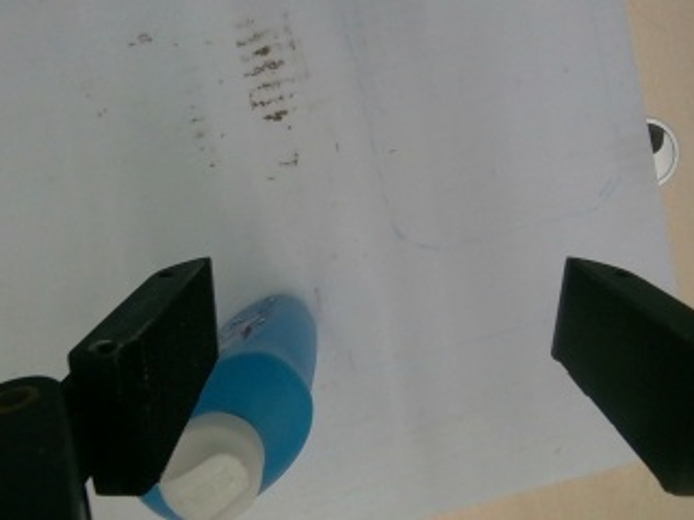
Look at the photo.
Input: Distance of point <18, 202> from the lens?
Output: In this image, the depth of point <18, 202> is roughly 317 mm.
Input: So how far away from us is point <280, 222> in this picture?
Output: From the viewpoint of this photo, point <280, 222> is 330 mm away.
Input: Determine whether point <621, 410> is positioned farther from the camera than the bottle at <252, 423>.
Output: nope
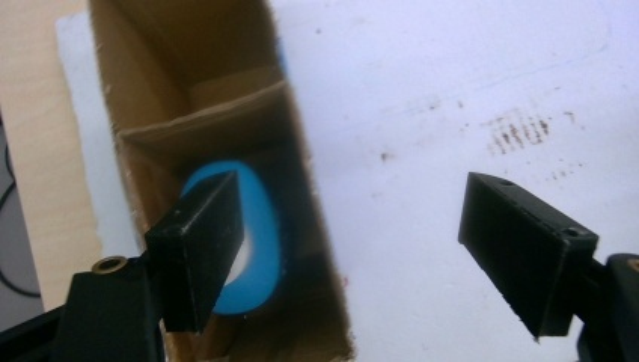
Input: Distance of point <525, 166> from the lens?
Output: In this image, the depth of point <525, 166> is roughly 347 mm.
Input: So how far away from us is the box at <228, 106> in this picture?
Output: From the viewpoint of this photo, the box at <228, 106> is 186 mm away.
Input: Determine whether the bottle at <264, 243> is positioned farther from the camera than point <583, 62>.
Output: nope
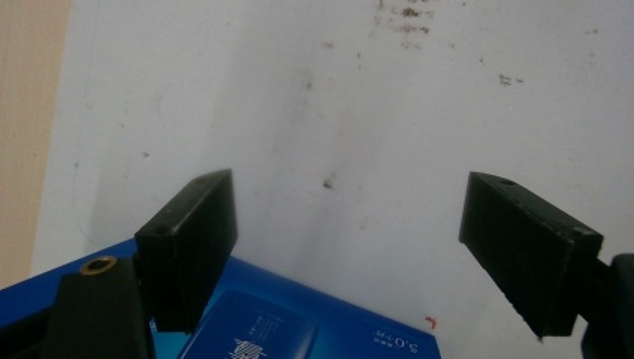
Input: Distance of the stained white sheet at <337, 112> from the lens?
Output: In this image, the depth of the stained white sheet at <337, 112> is roughly 242 mm.
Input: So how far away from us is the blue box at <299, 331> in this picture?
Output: From the viewpoint of this photo, the blue box at <299, 331> is 203 mm away.
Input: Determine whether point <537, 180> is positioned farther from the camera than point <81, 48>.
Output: nope
